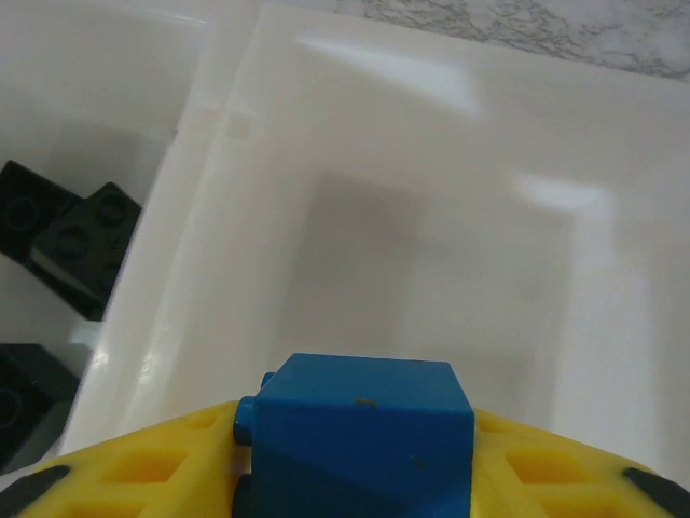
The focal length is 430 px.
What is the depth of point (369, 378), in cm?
8.2
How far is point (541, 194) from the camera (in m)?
0.15
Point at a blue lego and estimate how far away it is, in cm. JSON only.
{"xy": [362, 437], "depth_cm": 7.0}
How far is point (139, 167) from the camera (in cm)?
18.1
